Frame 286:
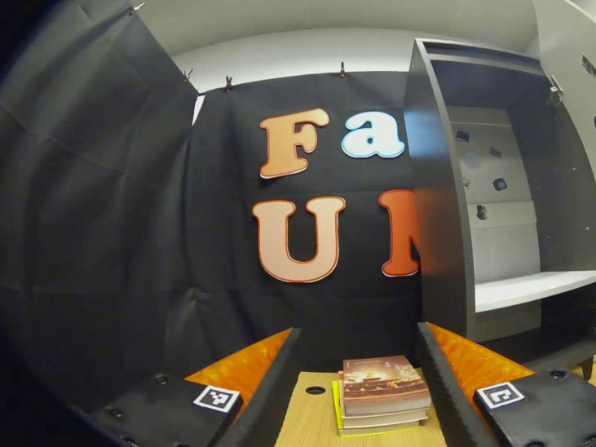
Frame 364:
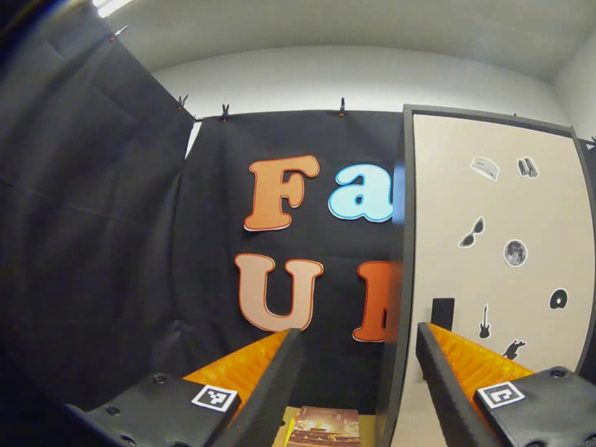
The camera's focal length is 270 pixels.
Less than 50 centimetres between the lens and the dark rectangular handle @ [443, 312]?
yes

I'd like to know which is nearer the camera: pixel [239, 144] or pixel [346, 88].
pixel [239, 144]

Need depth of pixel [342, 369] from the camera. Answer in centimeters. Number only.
72.6

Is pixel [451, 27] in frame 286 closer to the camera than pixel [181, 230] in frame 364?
no

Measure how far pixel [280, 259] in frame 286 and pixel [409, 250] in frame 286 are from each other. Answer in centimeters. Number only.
41.7

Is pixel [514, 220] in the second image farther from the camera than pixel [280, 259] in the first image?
no

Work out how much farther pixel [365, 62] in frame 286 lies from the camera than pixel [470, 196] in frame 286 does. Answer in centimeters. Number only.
107.6

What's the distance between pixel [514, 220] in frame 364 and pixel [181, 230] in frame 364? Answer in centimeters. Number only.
103.9

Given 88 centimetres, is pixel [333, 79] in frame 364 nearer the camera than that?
no

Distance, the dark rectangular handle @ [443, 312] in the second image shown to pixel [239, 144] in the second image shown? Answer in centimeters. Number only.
102.4

